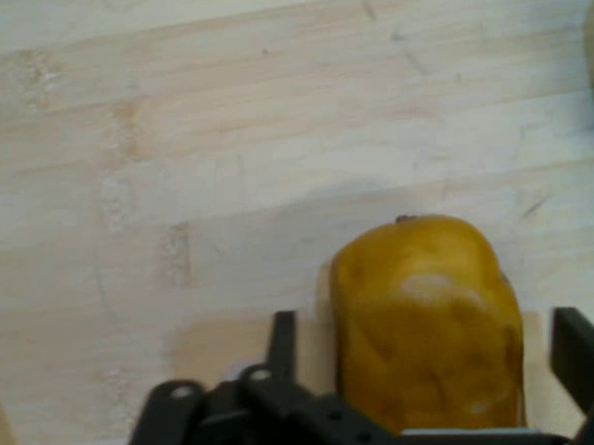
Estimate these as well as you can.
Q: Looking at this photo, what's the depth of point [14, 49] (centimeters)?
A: It's about 23.2 centimeters away.
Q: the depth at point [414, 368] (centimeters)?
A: The camera is 16.8 centimeters from point [414, 368].
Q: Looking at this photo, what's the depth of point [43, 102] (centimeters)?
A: 22.9 centimeters from the camera.
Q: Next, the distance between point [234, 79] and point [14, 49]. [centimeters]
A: That's roughly 8.2 centimeters.
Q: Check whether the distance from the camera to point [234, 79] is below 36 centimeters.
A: Yes.
